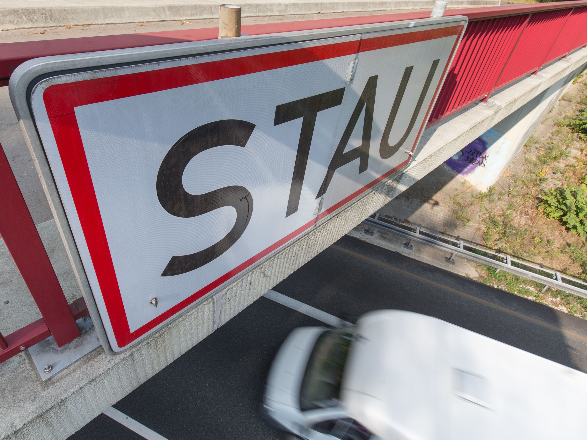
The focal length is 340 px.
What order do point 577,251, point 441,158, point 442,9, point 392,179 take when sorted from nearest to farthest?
point 442,9
point 392,179
point 441,158
point 577,251

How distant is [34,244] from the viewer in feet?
5.72

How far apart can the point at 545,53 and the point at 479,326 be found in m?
6.80

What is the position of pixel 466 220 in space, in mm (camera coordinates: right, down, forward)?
(6411, 30, 12384)

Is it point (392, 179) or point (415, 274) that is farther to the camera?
point (415, 274)

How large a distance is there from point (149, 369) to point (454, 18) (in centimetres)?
432

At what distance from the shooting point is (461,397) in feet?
12.1

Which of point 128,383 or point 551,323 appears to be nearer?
point 128,383

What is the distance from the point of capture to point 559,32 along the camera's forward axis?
8155 millimetres

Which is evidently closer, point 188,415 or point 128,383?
point 128,383

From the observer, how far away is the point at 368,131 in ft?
10.8

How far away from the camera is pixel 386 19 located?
2938 millimetres

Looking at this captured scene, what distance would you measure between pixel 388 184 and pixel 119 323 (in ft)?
11.6

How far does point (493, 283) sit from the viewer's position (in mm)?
8616

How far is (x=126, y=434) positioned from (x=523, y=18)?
29.9ft

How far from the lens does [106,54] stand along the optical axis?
1.36 m

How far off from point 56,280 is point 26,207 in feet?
1.66

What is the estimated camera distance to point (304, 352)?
5.23 meters

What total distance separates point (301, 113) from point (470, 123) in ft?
15.2

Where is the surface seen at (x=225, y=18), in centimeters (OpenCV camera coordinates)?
(-32, -97, 166)

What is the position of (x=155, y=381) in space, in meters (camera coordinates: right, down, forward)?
(-2.14, 2.52, 5.45)

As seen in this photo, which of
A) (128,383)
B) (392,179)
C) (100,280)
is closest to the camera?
(100,280)

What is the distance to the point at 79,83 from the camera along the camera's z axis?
1319mm
